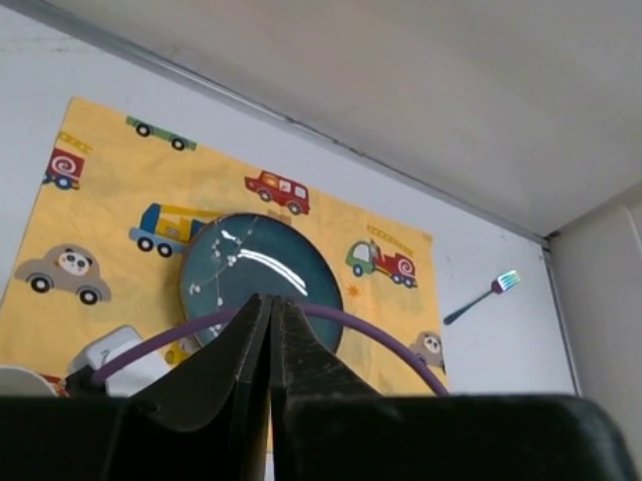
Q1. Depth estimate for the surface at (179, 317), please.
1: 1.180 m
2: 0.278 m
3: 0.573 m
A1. 3

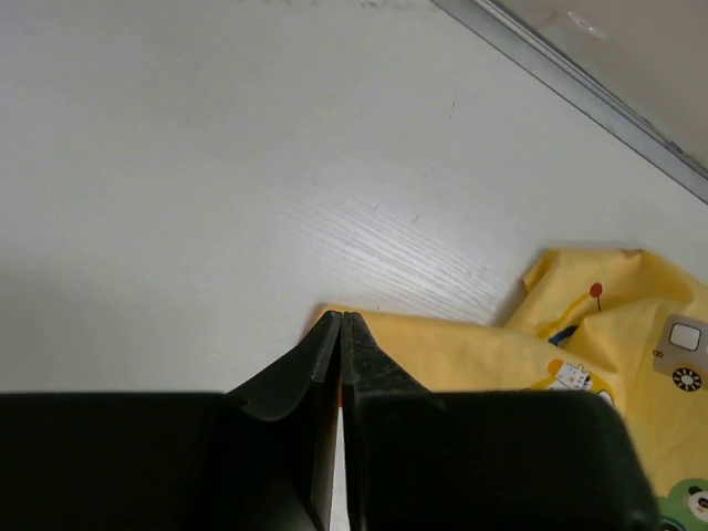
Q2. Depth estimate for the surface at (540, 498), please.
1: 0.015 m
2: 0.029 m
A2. 2

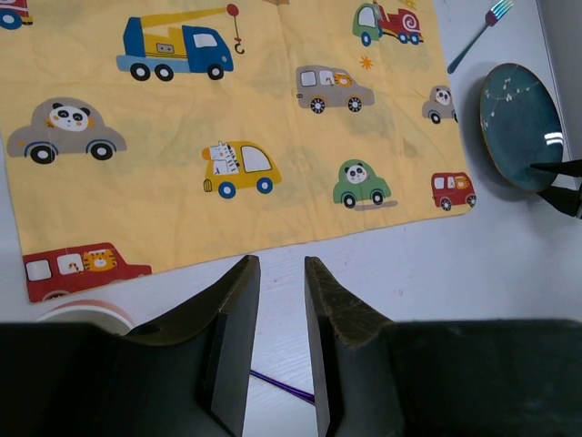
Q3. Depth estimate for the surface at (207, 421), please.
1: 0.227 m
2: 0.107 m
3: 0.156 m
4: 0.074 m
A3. 4

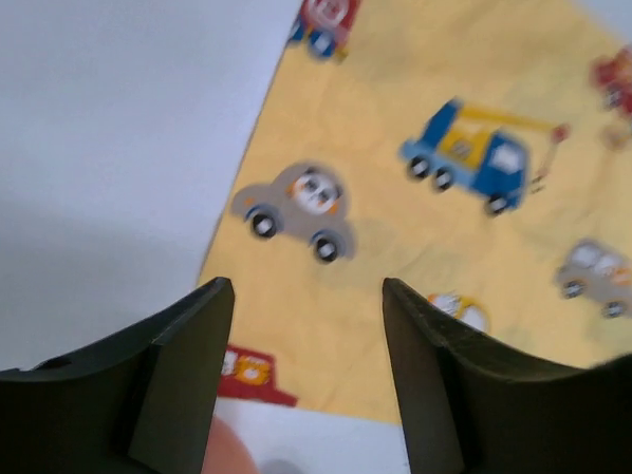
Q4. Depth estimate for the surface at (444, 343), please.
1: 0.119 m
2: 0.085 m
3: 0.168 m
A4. 2

